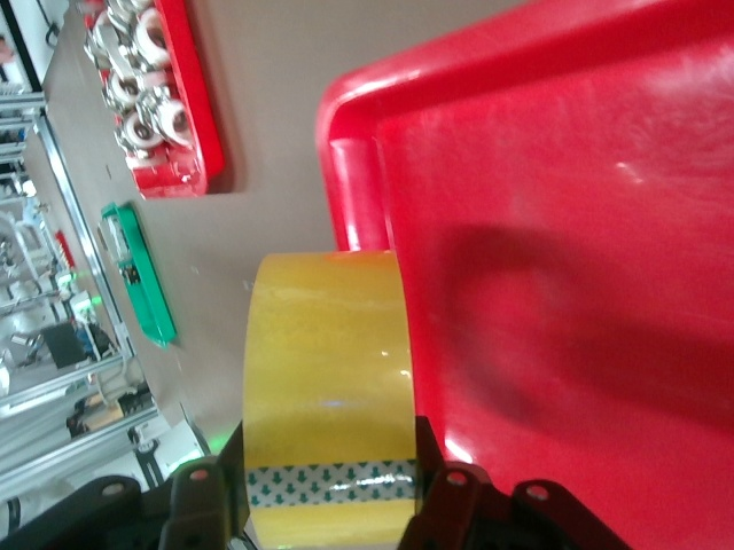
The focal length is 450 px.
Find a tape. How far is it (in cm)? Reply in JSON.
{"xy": [327, 409], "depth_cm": 12.4}
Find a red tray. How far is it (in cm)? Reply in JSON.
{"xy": [539, 157], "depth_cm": 19.3}
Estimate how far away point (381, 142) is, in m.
0.266
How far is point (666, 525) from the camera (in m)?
0.200
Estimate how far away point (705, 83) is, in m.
0.140
